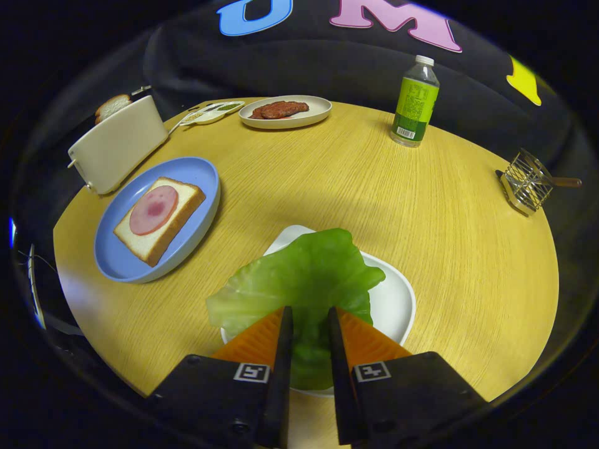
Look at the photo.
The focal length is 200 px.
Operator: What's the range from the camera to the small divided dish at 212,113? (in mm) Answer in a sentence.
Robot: In camera coordinates, the small divided dish at 212,113 has a depth of 439 mm.
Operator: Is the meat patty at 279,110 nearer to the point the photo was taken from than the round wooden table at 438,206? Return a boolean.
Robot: false
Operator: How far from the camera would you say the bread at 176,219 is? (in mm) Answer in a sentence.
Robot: The distance from the camera to the bread at 176,219 is 198 mm.
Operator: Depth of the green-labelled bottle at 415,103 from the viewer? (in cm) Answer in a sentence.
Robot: The distance between the lens and the green-labelled bottle at 415,103 is 22.4 cm.
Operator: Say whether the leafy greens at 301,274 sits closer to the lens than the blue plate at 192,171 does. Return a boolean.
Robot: true
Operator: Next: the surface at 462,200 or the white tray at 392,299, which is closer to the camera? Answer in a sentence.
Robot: Between the surface at 462,200 and the white tray at 392,299, the lens is nearest to the white tray at 392,299.
